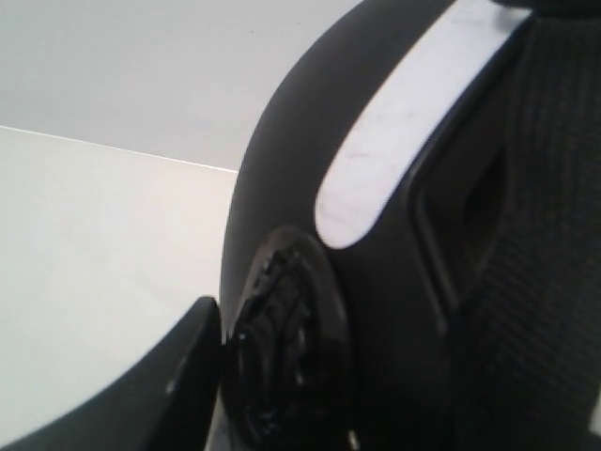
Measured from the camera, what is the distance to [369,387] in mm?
68

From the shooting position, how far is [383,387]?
0.07 metres

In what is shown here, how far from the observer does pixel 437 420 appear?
59 mm
